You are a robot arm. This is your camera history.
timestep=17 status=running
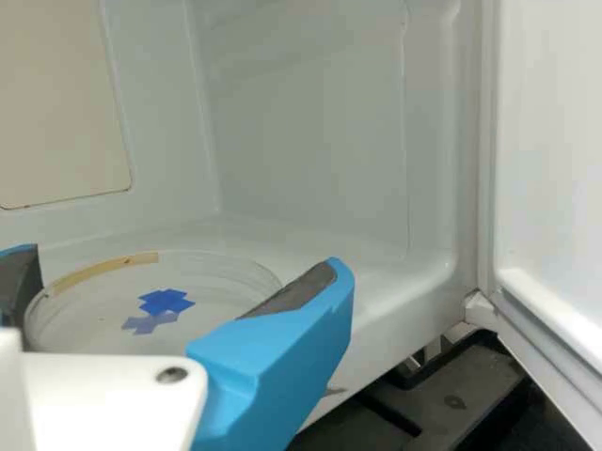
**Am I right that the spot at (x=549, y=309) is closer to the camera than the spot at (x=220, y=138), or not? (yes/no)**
Yes.

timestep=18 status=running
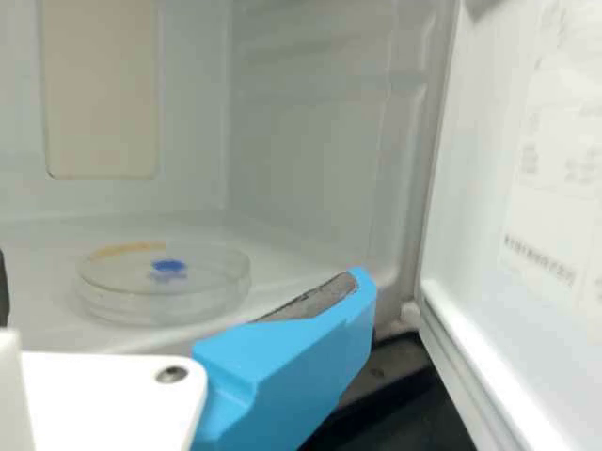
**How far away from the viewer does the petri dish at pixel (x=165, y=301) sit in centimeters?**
24.0

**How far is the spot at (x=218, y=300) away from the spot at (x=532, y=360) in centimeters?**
16.5

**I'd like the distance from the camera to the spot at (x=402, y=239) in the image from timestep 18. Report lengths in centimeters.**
29.7

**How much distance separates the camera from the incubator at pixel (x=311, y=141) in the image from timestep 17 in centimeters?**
29.4

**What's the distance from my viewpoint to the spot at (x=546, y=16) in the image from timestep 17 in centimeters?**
14.1

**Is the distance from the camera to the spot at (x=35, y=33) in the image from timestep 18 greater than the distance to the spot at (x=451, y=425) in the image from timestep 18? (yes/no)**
Yes.

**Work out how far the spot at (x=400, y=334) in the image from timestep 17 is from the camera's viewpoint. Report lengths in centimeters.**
20.7

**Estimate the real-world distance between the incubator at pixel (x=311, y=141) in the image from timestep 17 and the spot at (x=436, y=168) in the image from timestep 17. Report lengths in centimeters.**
10.3

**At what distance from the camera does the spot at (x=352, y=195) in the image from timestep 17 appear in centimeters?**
27.3

